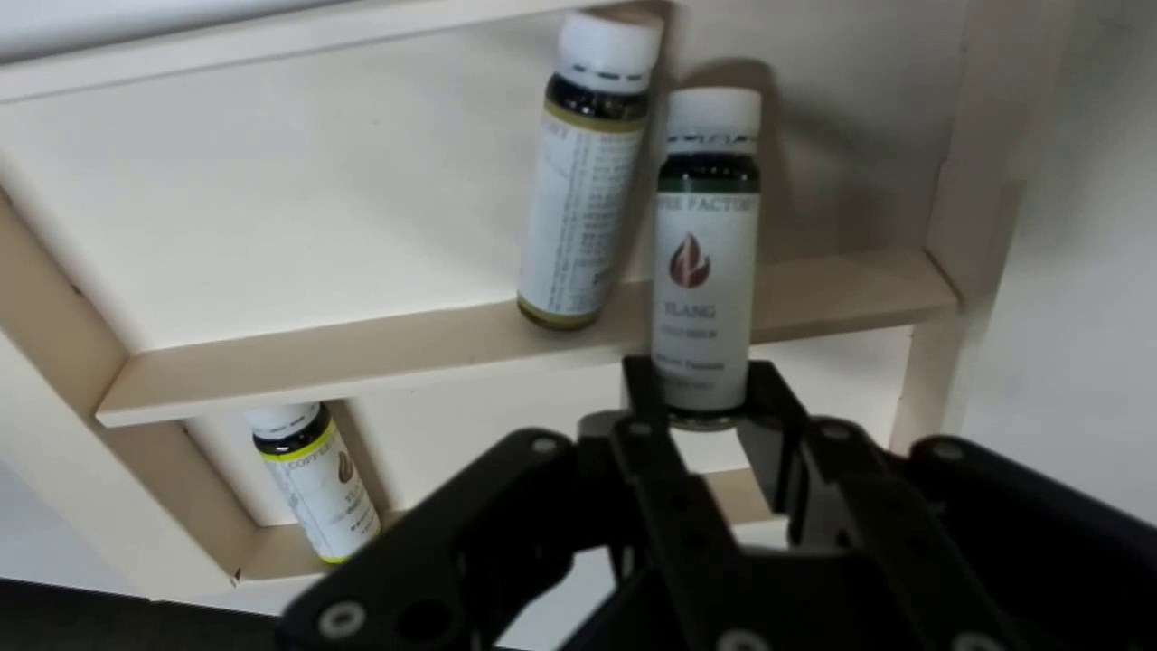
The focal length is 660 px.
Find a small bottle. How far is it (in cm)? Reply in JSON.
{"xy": [608, 39], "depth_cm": 13.2}
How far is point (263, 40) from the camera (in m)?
0.128
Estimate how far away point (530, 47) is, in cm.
15.3
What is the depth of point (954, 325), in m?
0.183
